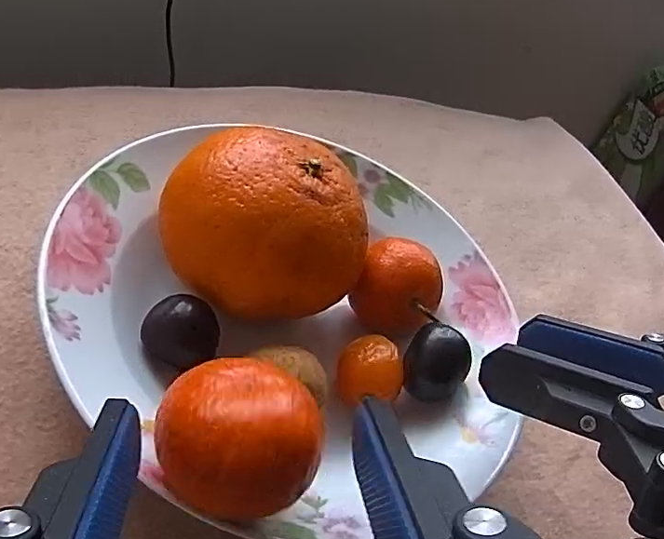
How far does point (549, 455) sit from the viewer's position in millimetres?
221

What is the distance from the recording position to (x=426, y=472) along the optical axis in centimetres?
9.4

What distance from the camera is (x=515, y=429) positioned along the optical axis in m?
0.18

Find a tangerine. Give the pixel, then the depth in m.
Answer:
(237,439), 0.108 m

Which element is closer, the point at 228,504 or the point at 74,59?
the point at 228,504

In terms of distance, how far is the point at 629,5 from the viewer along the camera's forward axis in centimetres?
60.8

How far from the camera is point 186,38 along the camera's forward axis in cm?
41.3

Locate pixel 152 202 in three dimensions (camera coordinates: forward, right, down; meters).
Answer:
(0.208, -0.067, -0.026)

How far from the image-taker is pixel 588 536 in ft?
0.65

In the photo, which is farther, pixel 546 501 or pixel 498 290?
pixel 498 290

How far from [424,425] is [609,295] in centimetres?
19.7

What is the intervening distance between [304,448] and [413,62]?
49.6cm

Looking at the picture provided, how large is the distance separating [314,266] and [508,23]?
1.642ft

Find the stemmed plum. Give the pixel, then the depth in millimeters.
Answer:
[438, 362], 190 millimeters

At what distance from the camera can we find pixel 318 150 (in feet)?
0.66

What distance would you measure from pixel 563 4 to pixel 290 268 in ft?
1.86

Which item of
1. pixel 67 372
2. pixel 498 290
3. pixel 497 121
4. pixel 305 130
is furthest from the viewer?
pixel 497 121

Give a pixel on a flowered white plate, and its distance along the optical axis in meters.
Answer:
(84, 244), 0.176 meters

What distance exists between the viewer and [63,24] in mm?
355

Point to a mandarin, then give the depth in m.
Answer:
[396, 286], 0.206 m

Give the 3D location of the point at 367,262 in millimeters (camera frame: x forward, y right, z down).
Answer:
(210, 13, -2)
